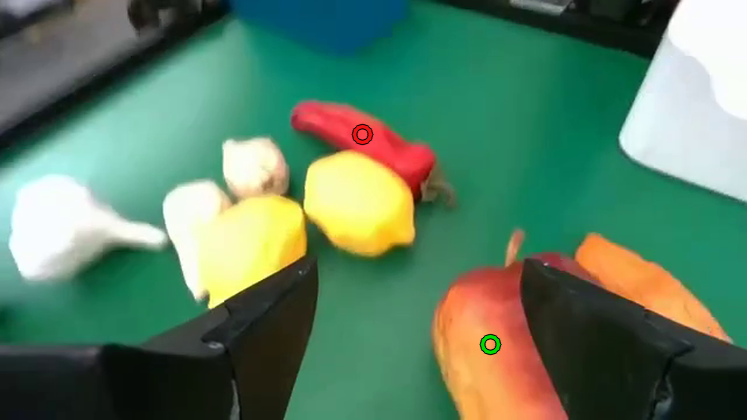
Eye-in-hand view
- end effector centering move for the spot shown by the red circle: 0.02m to the left, 0.02m up.
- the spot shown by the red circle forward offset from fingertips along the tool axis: 0.15m.
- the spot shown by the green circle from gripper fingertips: 0.05m.
